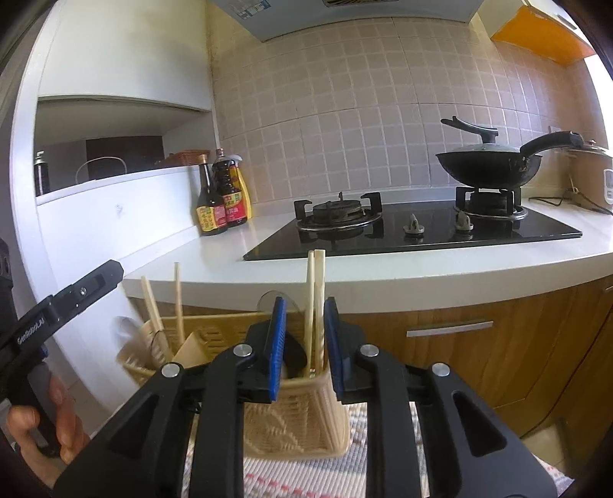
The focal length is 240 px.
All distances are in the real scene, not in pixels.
Pixel x=489, y=323 lies at a distance from pixel x=273, y=157 of about 85 centimeters.
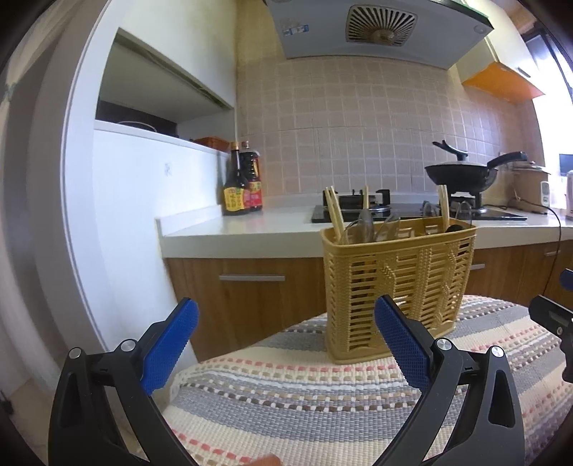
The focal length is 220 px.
Pixel x=179, y=166 lies at a distance from pixel x=339, y=150 of about 67 centimeters.
